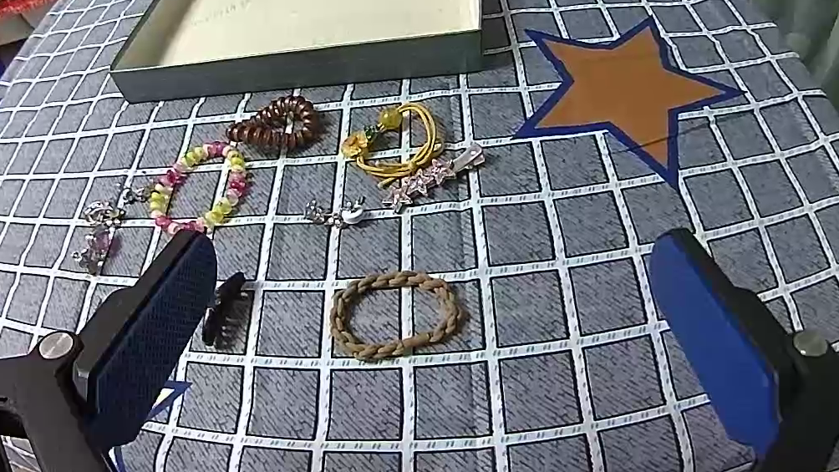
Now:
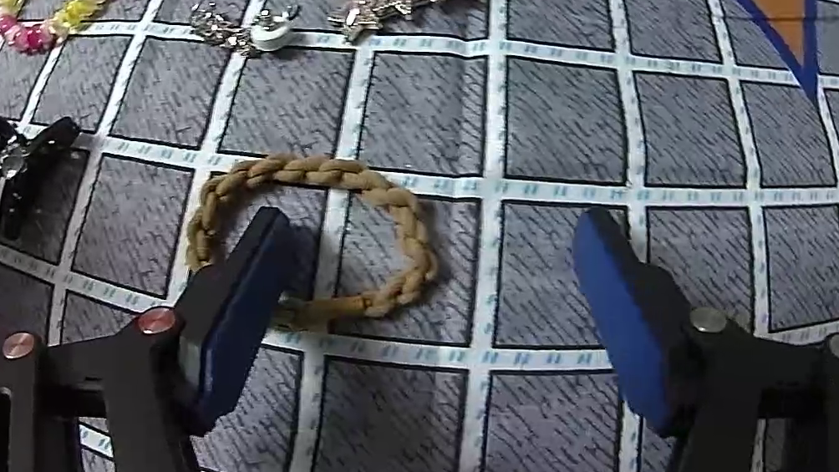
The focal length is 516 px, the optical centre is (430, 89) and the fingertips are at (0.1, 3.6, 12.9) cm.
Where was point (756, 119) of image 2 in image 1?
[633, 208]
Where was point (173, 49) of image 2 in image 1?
[293, 229]
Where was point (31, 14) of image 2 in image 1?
[178, 214]
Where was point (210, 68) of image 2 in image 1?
[320, 237]
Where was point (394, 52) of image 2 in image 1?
[422, 214]
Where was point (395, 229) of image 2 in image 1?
[438, 300]
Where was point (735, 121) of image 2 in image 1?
[618, 213]
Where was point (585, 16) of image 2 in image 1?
[522, 175]
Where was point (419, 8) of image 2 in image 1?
[431, 189]
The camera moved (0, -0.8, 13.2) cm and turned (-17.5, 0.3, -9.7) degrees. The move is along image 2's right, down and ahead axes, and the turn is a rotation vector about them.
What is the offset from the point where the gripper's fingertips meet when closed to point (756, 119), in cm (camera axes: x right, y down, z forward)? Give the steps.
Same point in image 1: (633, 208)
Lens distortion: too large to triangulate
Estimated depth ≈ 13.9 cm
Right of the camera ≈ 10.3 cm
Down from the camera ≈ 0.9 cm
From the fingertips = (right, down, depth) - fingertips = (10.3, 0.9, 13.9) - (0.1, 3.6, 12.9) = (10.2, -2.7, 1.0) cm
Between the fingers? no
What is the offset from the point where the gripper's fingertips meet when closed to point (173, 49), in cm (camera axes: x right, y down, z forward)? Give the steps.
Same point in image 1: (293, 229)
Lens distortion: too large to triangulate
Estimated depth ≈ 15.2 cm
Right of the camera ≈ -8.3 cm
Down from the camera ≈ -1.3 cm
From the fingertips = (right, down, depth) - fingertips = (-8.3, -1.3, 15.2) - (0.1, 3.6, 12.9) = (-8.4, -4.9, 2.3) cm
Between the fingers? no
